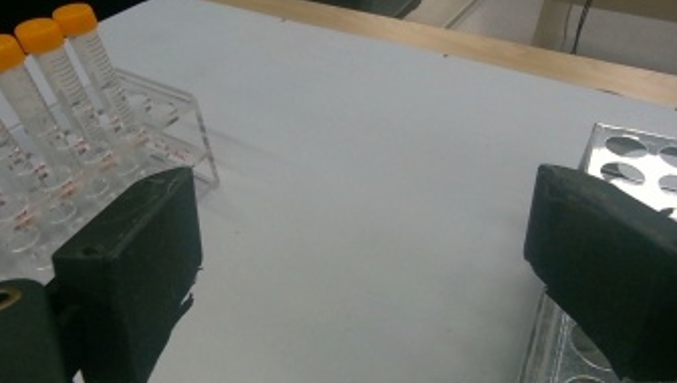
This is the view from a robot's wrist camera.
### Is pixel 444,283 more in the foreground than pixel 508,152? Write 1 for yes and 0 for no.
1

### Could you estimate how far pixel 156,123 is from the camera? Reply in plain English.
Maybe 25.4 centimeters.

### please estimate depth for pixel 87,359
Reply in plain English.
Pixel 87,359 sits about 6.8 centimeters away.

